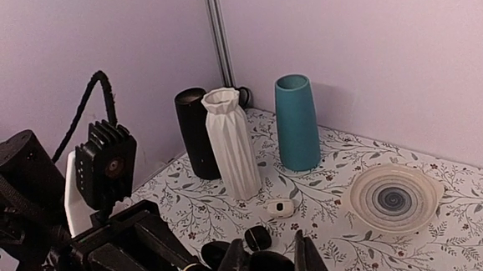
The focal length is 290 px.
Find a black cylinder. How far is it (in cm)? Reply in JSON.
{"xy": [192, 113], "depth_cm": 57.5}
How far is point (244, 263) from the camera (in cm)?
7.4
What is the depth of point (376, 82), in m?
0.634
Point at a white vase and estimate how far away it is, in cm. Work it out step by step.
Pixel: (227, 130)
Edge pixels: (212, 148), (250, 139)
Size in pixels = √((250 - 212)² + (148 - 139)²) = 39 px
Real size ≈ 7.5 cm
Distance = focal length · real size / size in pixels = 290 · 7.5 / 39 = 55.8 cm
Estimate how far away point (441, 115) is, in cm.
56.2
